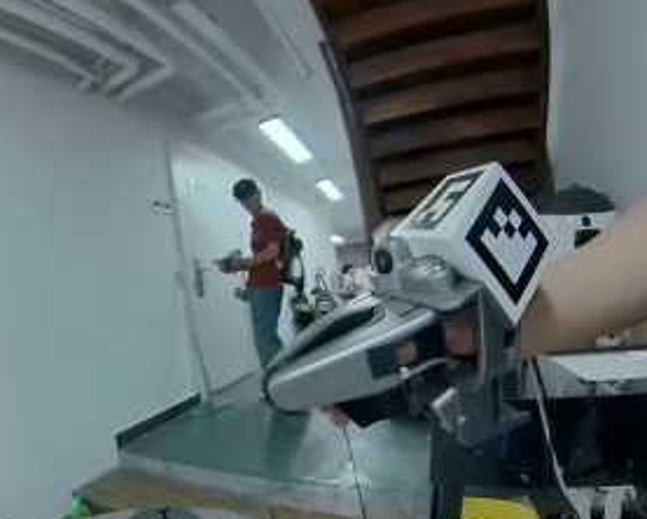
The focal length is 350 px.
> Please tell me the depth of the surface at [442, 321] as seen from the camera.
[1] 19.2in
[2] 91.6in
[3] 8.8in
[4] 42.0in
3
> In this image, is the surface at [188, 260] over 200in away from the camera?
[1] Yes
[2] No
2
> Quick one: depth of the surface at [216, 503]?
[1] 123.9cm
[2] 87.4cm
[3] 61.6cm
1
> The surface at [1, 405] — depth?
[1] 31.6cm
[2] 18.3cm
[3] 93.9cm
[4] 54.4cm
3
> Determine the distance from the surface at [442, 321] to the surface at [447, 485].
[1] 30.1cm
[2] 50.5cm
2
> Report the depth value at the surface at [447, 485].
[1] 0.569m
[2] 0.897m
1
